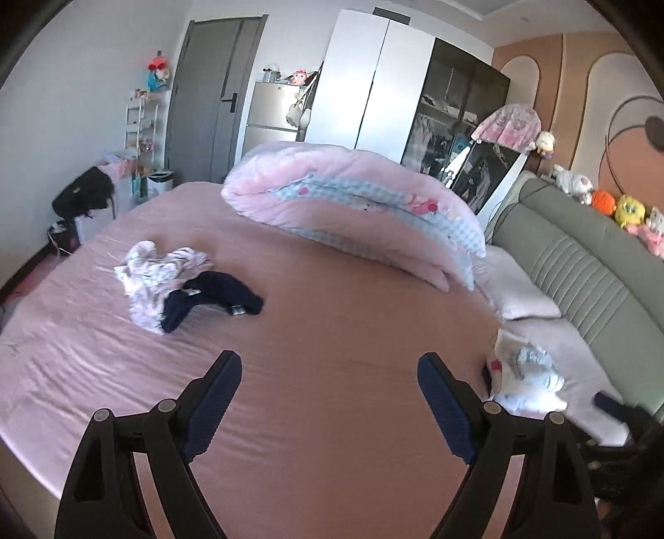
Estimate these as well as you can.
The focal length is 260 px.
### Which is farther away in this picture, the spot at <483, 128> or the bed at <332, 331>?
The spot at <483, 128>.

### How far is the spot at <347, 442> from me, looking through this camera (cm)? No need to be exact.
37 centimetres.

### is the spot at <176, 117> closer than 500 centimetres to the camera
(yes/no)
Yes.

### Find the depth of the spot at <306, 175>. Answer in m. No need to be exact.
0.78 metres.

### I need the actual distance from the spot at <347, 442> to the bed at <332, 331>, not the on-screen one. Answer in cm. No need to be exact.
27 centimetres.

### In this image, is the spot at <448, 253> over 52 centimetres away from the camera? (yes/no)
Yes.

